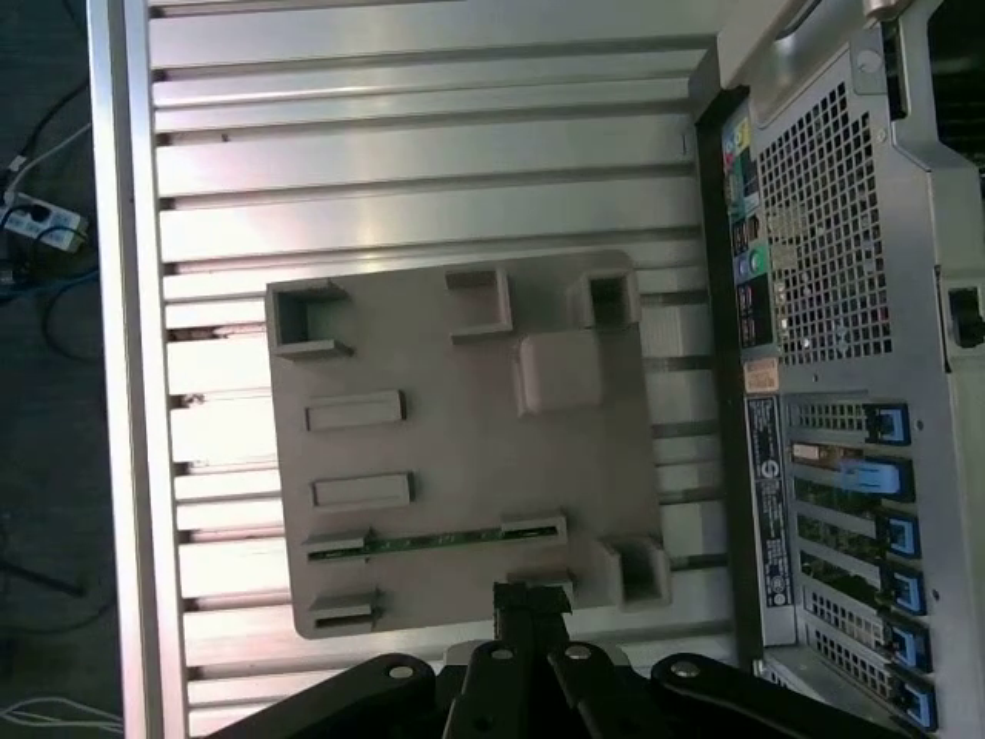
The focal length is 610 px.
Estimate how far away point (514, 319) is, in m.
0.36
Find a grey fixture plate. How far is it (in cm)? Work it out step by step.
Location: (439, 408)
Opposite edges: (280, 462), (648, 426)
Size in pixels = sqrt((648 - 280)^2 + (462 - 426)^2) = 370 px
Physical size ≈ 21.4 cm
Depth = focal length * physical size / size in pixels = 610 * 21.4 / 370 = 35.3 cm
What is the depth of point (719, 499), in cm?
36.3
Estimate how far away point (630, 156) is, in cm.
37.0
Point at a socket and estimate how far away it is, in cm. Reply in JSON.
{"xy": [22, 224], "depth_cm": 115.2}
